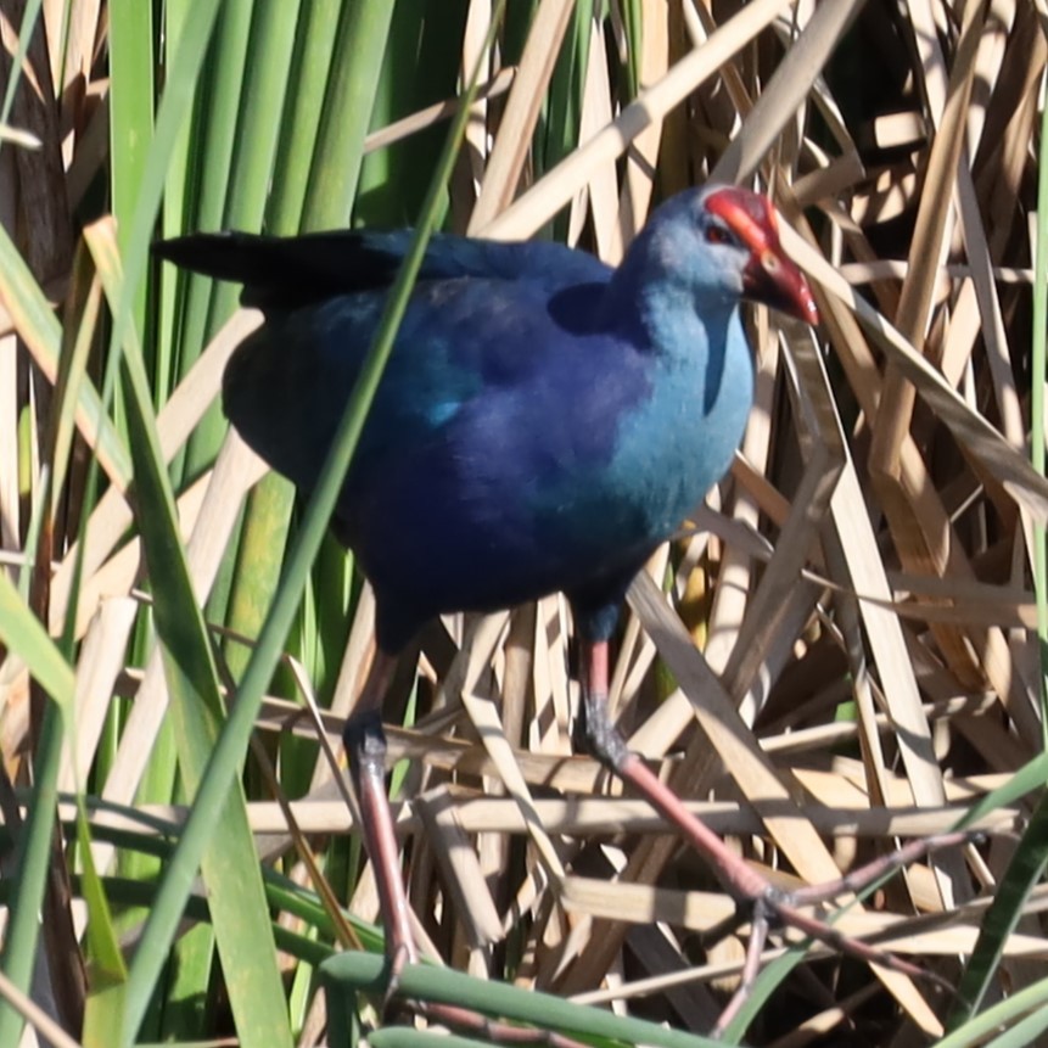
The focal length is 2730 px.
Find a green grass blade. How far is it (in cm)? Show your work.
Pixel: (281, 611)
Opposite edges: (135, 1020), (464, 107)
Size in the image = √((464 − 135)² + (1020 − 107)²) = 970 px
Actual size ≈ 40.0 cm
Depth = focal length × actual size ÷ size in the image = 2730 × 40.0 ÷ 970 = 112.6 cm
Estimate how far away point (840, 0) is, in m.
1.561
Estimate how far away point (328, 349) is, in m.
1.612
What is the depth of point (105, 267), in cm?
119.3
